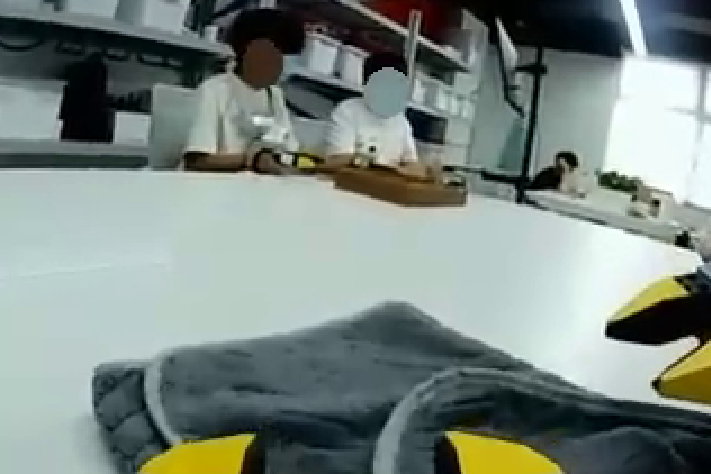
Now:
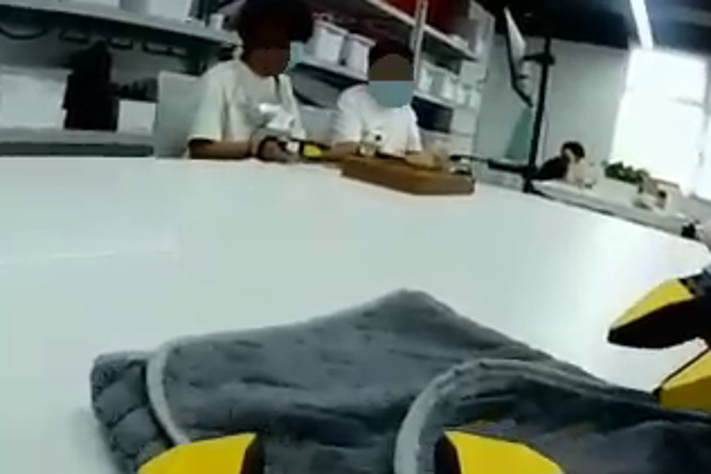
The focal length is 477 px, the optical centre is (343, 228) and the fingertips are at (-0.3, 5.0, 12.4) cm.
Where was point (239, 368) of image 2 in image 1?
[229, 377]
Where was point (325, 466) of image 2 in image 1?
[310, 467]
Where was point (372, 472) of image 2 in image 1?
[355, 473]
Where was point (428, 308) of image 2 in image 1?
[413, 320]
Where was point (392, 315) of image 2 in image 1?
[378, 326]
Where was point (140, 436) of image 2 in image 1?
[138, 440]
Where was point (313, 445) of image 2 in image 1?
[300, 448]
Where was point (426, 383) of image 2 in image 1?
[407, 390]
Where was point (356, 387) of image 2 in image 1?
[340, 394]
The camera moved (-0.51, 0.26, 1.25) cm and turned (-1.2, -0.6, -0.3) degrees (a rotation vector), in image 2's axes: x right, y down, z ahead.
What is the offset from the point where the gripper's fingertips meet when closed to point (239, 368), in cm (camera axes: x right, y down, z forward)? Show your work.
In image 1: (229, 377)
Lens distortion: small
Corrected for the turn = (229, 377) rotated by (1.2, 0.6, 0.3) degrees = (234, 365)
Parallax in x = 234 − 239 = -5 px, too small to triangulate
Depth by eye ≈ 21.6 cm
Right of the camera ≈ -4.9 cm
Down from the camera ≈ 6.7 cm
Offset = (right, down, depth) − fingertips = (-4.9, 6.7, 21.6) − (-0.3, 5.0, 12.4) = (-4.6, 1.7, 9.2) cm
Would the fingertips close on that exact spot? no
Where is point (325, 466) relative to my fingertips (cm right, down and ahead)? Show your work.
In image 1: (310, 467)
Lens distortion: too large to triangulate
Depth by eye ≈ 16.3 cm
Right of the camera ≈ -0.7 cm
Down from the camera ≈ 8.9 cm
Offset = (right, down, depth) − fingertips = (-0.7, 8.9, 16.3) − (-0.3, 5.0, 12.4) = (-0.4, 3.9, 3.9) cm
Would the fingertips close on that exact spot? no
